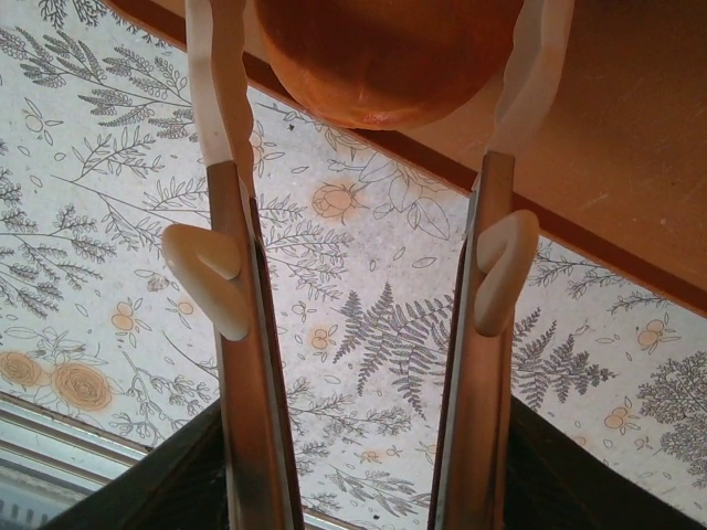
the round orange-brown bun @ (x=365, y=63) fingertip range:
101 millimeters
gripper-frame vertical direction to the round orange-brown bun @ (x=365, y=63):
up
